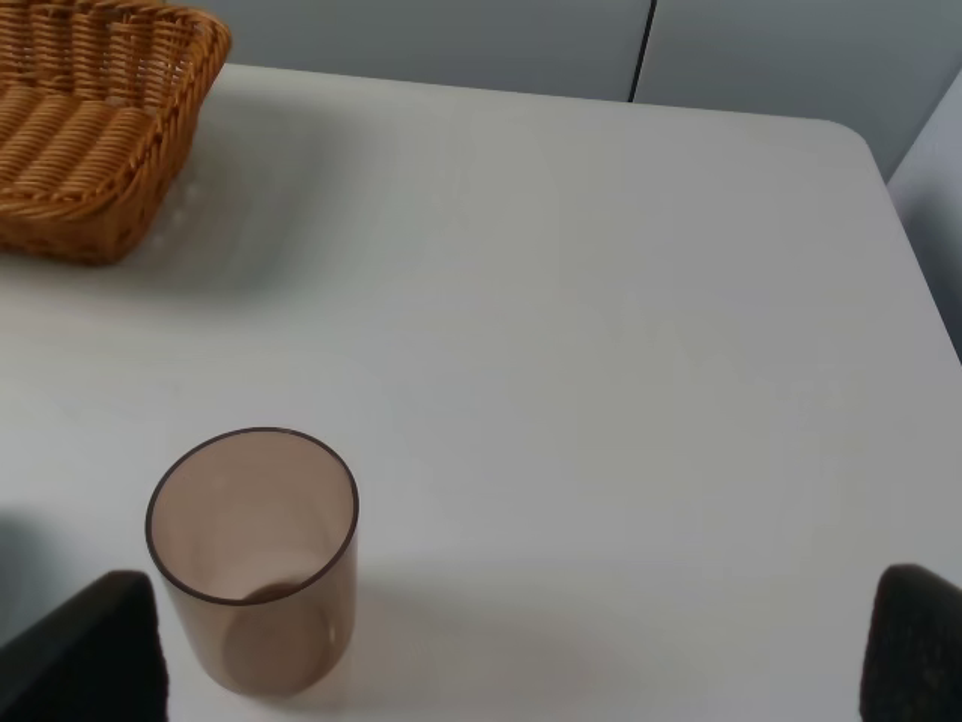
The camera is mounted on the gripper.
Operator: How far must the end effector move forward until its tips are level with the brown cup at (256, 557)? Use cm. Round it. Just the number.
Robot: 23
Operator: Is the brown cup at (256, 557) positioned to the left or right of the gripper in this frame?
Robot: left
